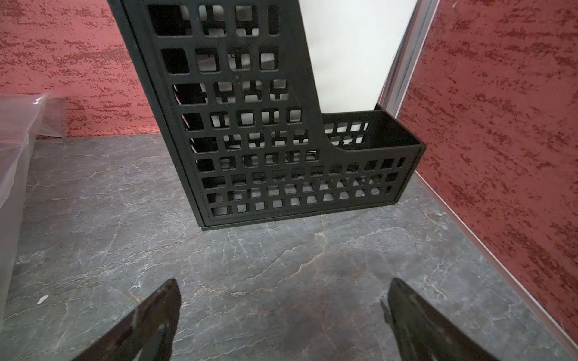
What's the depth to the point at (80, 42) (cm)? 32.2 cm
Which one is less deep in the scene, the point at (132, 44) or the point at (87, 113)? The point at (132, 44)
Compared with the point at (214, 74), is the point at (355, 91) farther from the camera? Yep
